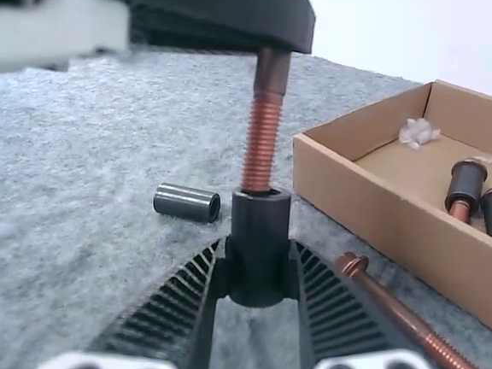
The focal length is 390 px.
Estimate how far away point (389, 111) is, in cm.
27.1
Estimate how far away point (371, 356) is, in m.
0.078
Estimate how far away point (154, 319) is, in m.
0.087
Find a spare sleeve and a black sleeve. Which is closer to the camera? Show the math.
Spare sleeve: at (188, 202), depth ≈ 20.6 cm
Black sleeve: at (260, 230), depth ≈ 11.4 cm
Depths: 11.4 < 20.6
Closer: black sleeve
